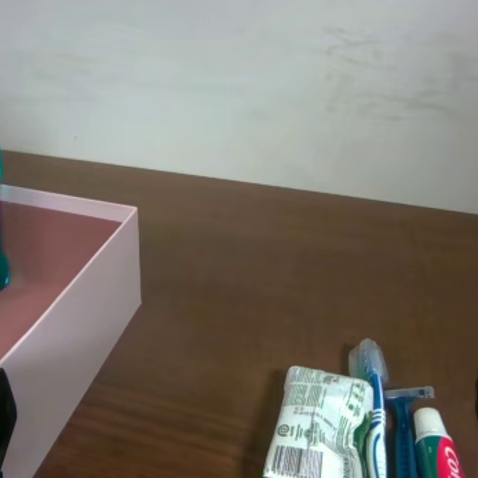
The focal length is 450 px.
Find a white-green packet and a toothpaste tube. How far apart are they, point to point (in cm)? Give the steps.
White-green packet: pixel (321, 429), depth ≈ 24.6 cm
Toothpaste tube: pixel (434, 448), depth ≈ 25.5 cm
Offset in the image plane ≈ 6.9 cm
Depth offset = 25.5 − 24.6 = 0.9 cm
Total distance = √(offset in the image plane² + depth offset²) = √(6.9² + 0.9²) = 7.0 cm
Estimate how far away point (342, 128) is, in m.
0.577
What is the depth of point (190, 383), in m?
0.312
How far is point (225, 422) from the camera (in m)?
0.287
